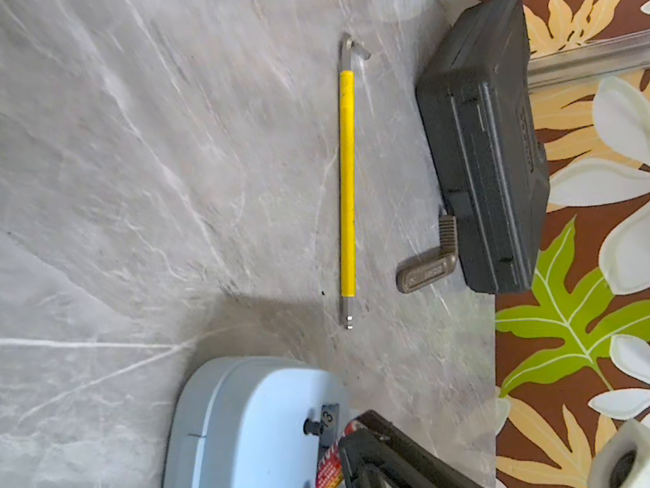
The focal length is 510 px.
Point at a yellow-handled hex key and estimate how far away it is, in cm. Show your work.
Pixel: (352, 47)
Edges: (339, 311), (355, 40)
Span in pixels = sqrt((355 - 339)^2 + (311 - 40)^2) = 271 px
True span ≈ 17.6 cm
Distance from the camera = focal length * true span / span in pixels = 510 * 17.6 / 271 = 33.1 cm
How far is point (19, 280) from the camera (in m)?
0.166
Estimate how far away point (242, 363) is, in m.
0.219
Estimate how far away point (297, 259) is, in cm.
29.5
